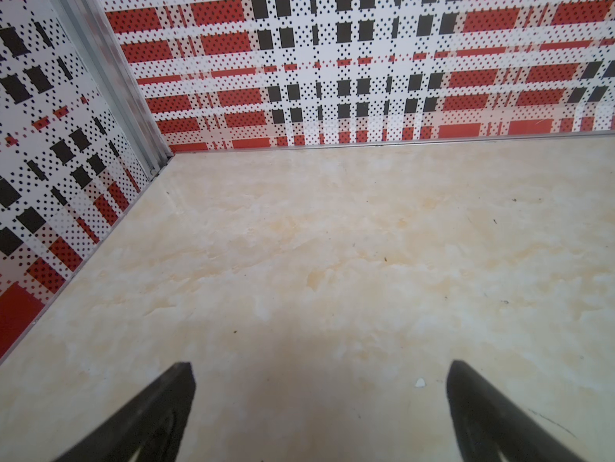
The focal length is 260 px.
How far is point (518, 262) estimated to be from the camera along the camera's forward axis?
23.3 cm

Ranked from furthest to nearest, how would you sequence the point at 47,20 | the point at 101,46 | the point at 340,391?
1. the point at 101,46
2. the point at 47,20
3. the point at 340,391

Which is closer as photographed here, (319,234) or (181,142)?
(319,234)

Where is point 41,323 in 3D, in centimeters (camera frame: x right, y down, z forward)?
(-23.6, 7.6, 24.5)

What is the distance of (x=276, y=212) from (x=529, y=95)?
0.433 meters

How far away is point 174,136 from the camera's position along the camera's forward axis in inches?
18.50

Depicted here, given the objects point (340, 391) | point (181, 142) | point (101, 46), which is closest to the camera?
point (340, 391)

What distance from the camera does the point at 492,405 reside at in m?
0.070

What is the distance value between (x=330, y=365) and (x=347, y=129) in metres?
0.368

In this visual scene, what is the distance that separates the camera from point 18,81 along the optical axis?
29.6 cm

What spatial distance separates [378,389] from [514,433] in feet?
0.418

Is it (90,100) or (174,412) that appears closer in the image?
(174,412)

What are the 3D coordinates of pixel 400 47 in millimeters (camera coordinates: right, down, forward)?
(133, -245, 366)

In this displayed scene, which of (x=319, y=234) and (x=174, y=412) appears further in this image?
(x=319, y=234)

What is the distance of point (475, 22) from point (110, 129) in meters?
0.540

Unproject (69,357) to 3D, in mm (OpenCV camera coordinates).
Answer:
(-191, 95, 220)

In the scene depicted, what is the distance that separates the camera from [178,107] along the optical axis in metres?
0.436

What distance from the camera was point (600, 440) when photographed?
0.477ft

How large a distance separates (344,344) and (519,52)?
451mm

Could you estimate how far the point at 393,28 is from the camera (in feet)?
1.157

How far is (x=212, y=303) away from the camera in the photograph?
23.9 centimetres

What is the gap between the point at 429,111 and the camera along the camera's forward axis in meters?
0.423

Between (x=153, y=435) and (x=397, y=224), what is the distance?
0.257 metres
